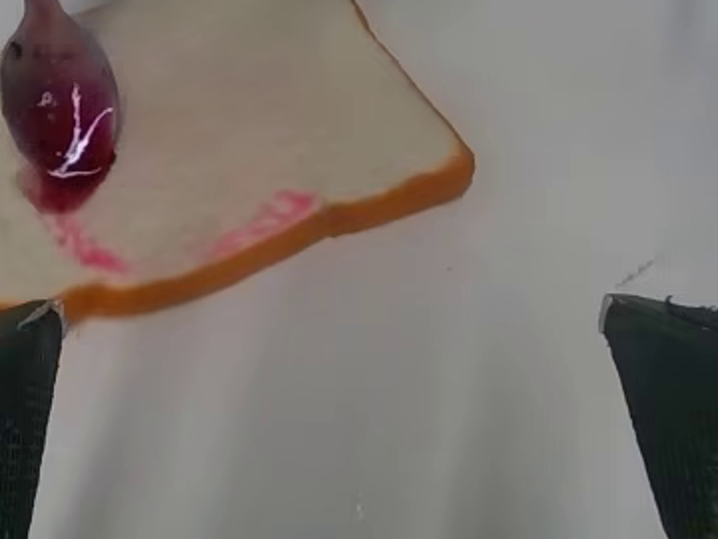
What's the z-distance of pixel x=86, y=76 from the camera?
a) 97 millimeters
b) 26 millimeters
c) 50 millimeters
d) 187 millimeters
d)
Tell me how far into the scene the spoon at x=42, y=34 sits, measured from the camera.
a) 179 millimeters
b) 741 millimeters
c) 364 millimeters
a)
For this photo, is pixel x=507, y=536 or pixel x=623, y=152 closer to the camera?
a) pixel x=623, y=152
b) pixel x=507, y=536
b)
If I'm looking through this camera, how far away is the bread slice at x=234, y=112?
a) 373 millimeters
b) 214 millimeters
c) 649 millimeters
b)
Pixel x=599, y=168 and pixel x=354, y=454: which is further from the camera?
a) pixel x=354, y=454
b) pixel x=599, y=168
b)
